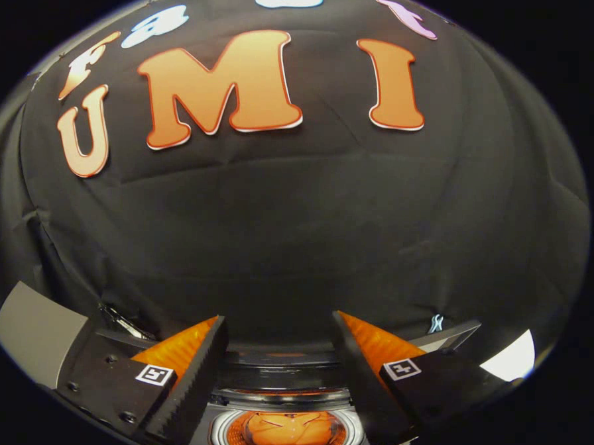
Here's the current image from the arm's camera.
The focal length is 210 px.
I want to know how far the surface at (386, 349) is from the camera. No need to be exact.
0.09 metres
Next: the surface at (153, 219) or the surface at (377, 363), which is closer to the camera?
the surface at (377, 363)
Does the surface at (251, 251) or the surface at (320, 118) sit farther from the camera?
the surface at (251, 251)
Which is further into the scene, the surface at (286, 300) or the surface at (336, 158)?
the surface at (286, 300)
